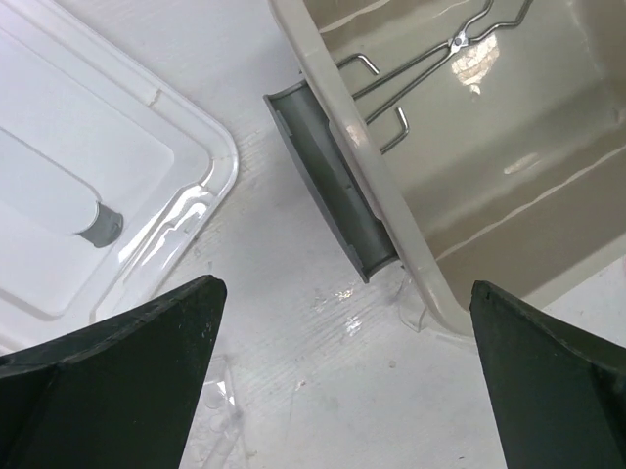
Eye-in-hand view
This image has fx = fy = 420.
(1) Which way should I slide the crop box to centre the white lid, right or left?
Solution: left
(2) Seen from the camera, to align the gripper with the white lid, should I move the gripper left or right?
Solution: left
(3) If this photo were printed and then turned round through a full circle, which side would the beige tub @ <591, 119> be on, right or left?
Solution: right
